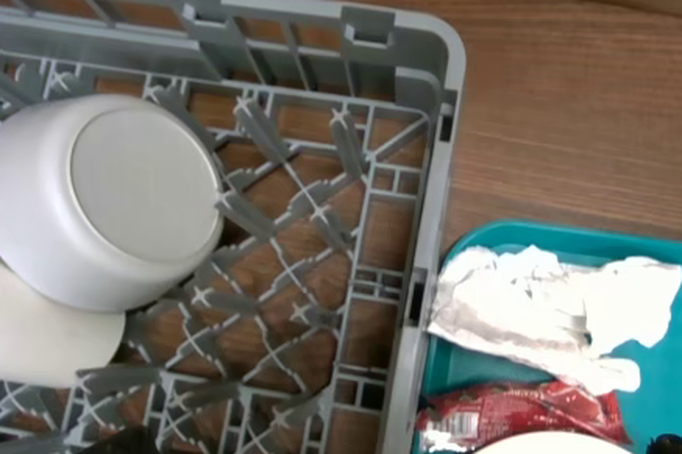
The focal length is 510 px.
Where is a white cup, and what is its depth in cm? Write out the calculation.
Position in the image: (95, 167)
Opposite edges: (82, 99), (117, 309)
Apparent span = √((117 - 82)² + (309 - 99)²) = 213 px
Actual span ≈ 10.7 cm
Depth = focal length × actual span / apparent span = 510 × 10.7 / 213 = 25.6 cm
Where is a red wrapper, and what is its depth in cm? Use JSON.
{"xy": [490, 412], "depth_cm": 31.6}
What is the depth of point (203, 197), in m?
0.28
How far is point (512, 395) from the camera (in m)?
0.31
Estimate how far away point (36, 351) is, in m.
0.26
